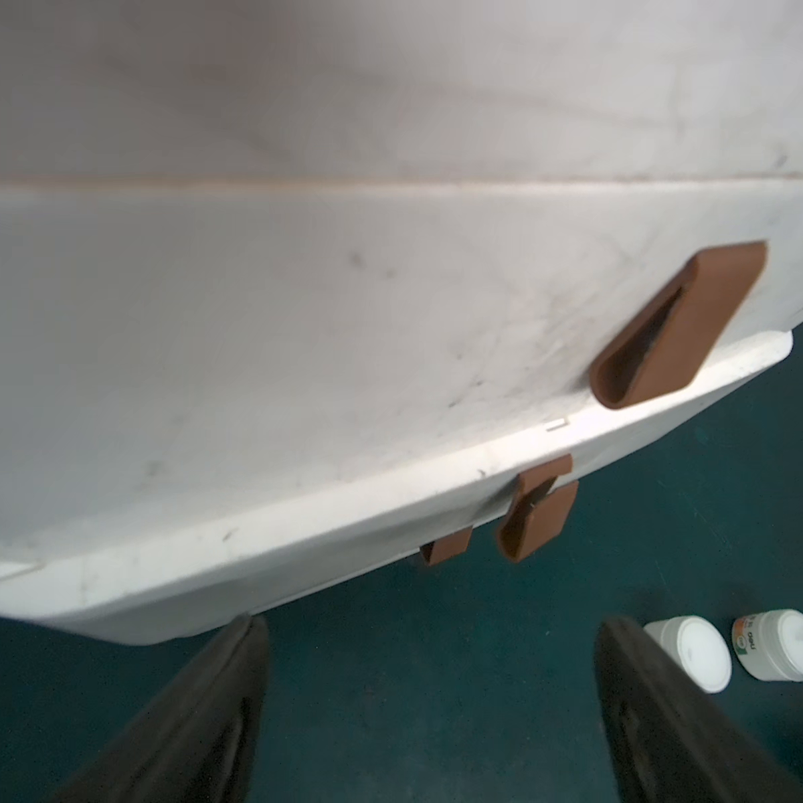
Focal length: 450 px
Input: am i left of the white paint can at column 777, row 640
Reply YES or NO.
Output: YES.
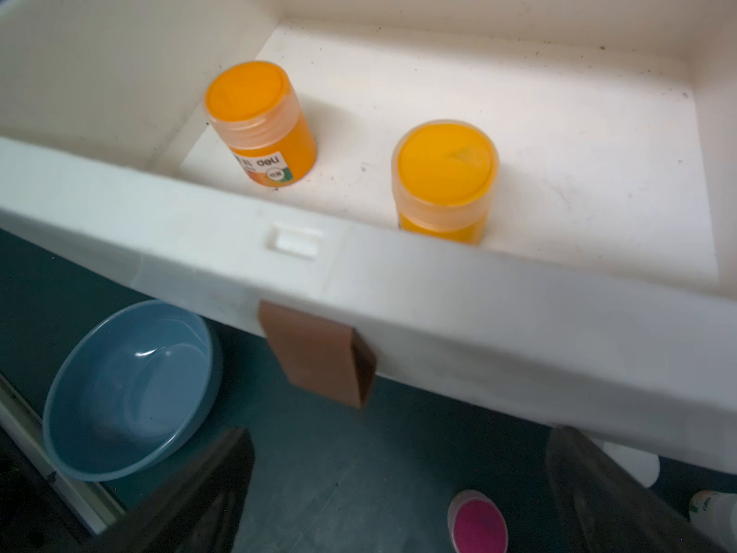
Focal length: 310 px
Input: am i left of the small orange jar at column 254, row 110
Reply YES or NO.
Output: NO.
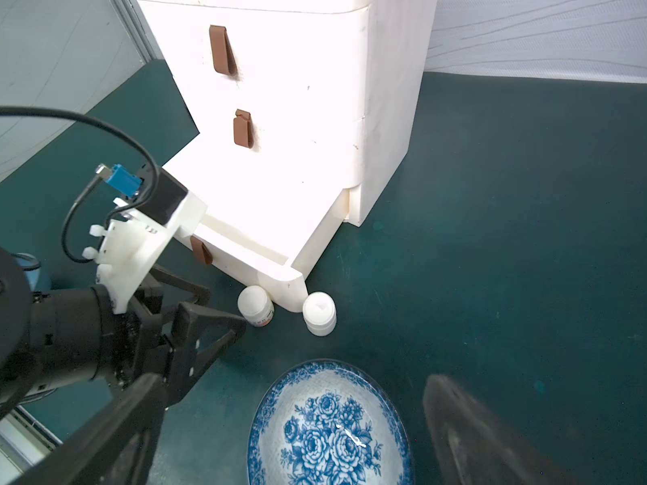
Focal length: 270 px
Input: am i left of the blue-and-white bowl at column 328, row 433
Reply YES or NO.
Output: YES.
